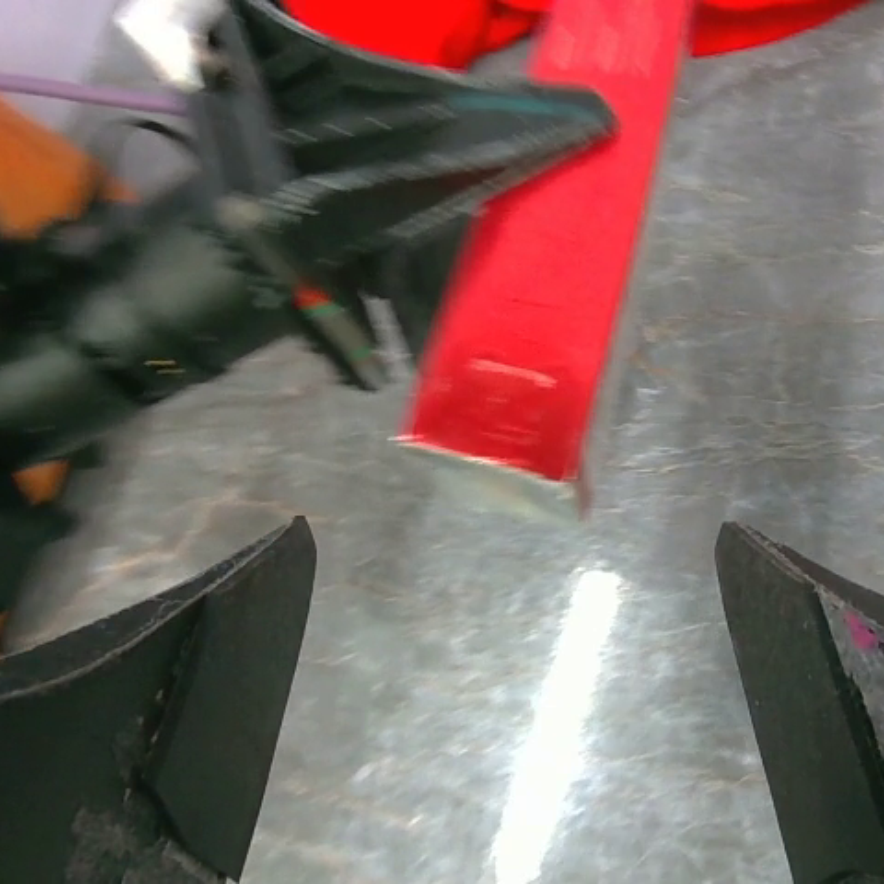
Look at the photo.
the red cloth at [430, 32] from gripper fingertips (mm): 335
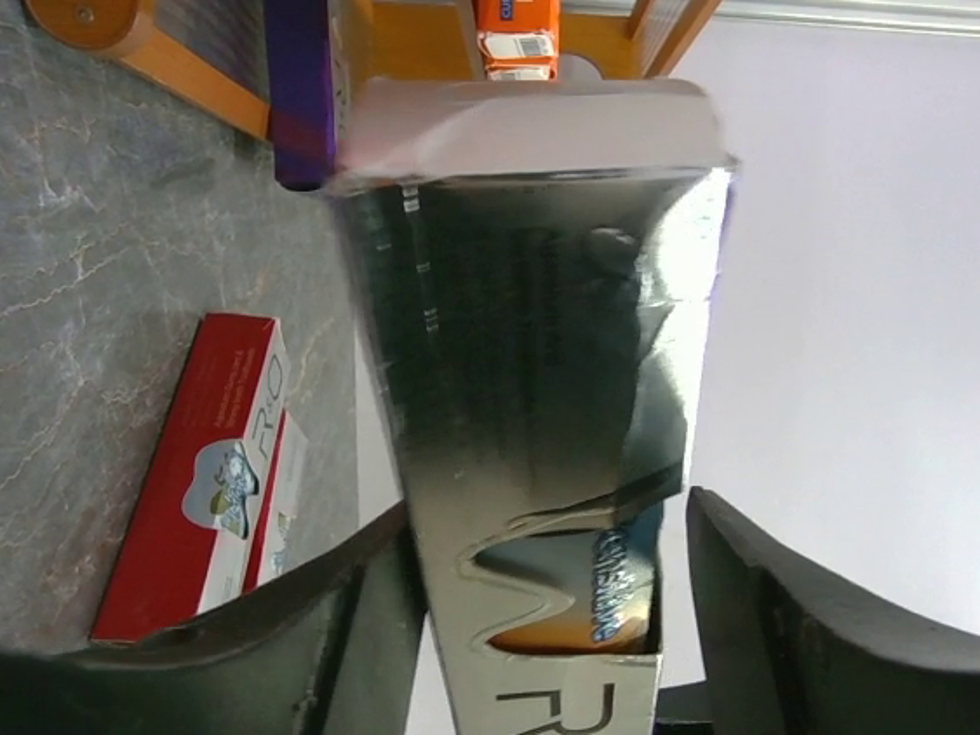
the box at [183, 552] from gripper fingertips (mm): 245
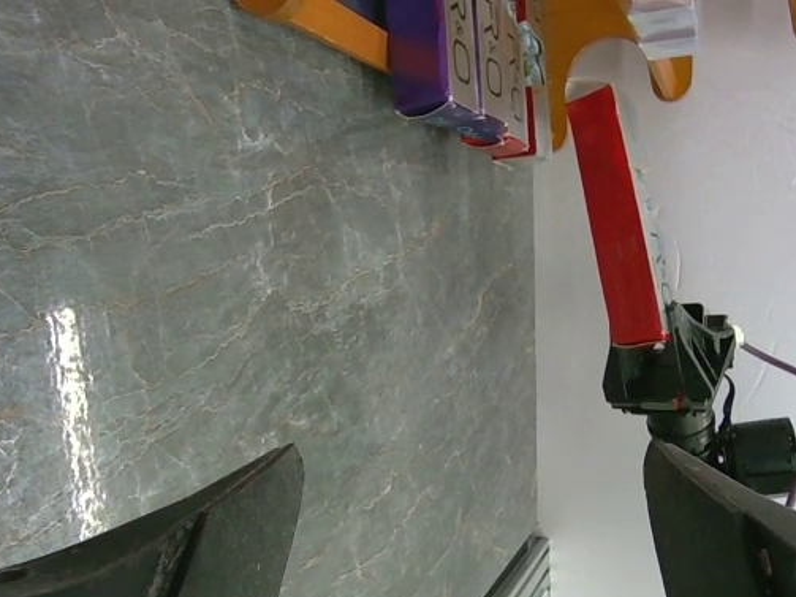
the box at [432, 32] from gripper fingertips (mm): 305
